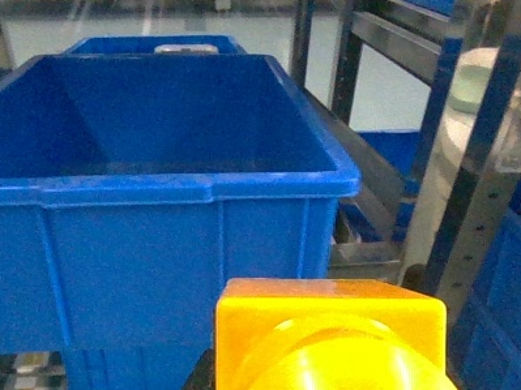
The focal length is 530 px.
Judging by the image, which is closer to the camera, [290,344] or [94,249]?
[290,344]

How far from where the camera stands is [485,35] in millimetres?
493

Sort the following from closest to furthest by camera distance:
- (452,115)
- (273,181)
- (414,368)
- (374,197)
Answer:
(414,368), (273,181), (452,115), (374,197)

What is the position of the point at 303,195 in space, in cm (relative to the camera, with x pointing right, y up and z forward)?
(3.2, -0.1, 39.4)

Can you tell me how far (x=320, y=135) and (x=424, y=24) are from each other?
0.527 meters

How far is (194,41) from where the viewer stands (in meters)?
1.163

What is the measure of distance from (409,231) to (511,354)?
0.272 meters

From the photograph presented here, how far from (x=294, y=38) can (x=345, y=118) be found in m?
0.209

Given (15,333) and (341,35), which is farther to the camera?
(341,35)

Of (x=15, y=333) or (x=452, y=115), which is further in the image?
(x=452, y=115)

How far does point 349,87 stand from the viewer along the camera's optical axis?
3.862 feet

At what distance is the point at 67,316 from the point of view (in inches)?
16.79

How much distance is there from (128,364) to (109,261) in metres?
0.525

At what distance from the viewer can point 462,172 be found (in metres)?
0.632

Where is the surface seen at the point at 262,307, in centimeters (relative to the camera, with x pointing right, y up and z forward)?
(0.0, -1.5, 7.1)

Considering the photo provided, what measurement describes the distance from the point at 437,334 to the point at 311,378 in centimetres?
2.2

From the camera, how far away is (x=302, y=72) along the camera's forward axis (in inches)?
47.08

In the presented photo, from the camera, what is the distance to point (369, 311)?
0.070 meters

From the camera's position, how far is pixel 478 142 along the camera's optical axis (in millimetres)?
595

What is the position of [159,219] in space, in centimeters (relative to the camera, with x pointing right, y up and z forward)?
(-7.5, -1.9, 39.2)

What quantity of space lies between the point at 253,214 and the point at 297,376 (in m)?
0.343

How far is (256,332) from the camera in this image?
0.234 ft

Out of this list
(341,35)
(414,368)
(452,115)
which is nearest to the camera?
(414,368)
